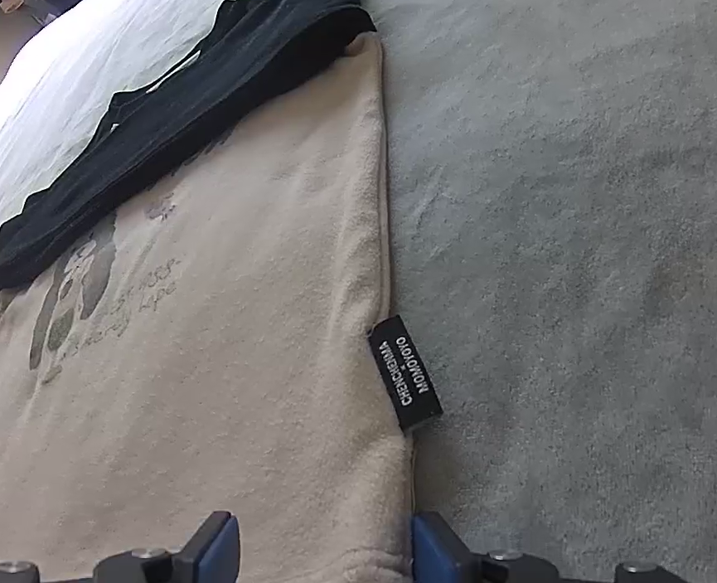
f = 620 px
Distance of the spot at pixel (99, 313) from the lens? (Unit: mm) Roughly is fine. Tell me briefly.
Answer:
It's roughly 331 mm from the lens.
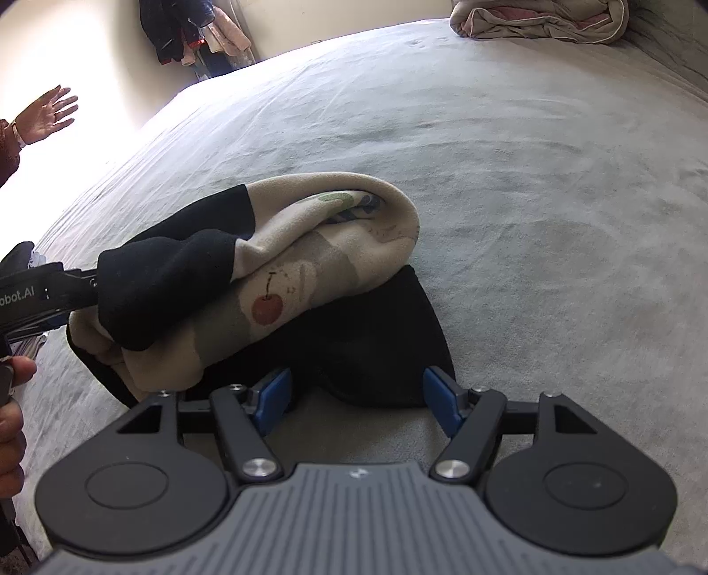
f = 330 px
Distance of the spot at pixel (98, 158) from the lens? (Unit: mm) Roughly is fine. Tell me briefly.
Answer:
It's roughly 1451 mm from the lens.
